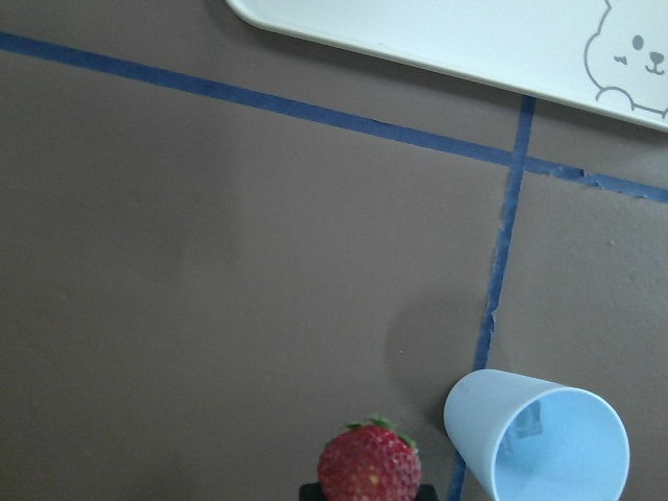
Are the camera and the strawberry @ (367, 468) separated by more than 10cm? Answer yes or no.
Yes.
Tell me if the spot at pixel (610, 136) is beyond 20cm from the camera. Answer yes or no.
Yes.
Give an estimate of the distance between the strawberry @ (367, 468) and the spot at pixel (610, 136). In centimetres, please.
30.0cm.
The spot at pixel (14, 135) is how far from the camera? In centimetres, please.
27.1cm.
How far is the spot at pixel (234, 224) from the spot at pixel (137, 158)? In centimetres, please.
6.7cm.
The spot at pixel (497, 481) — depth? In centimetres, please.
28.5cm.
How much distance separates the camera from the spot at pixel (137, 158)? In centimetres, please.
28.3cm.
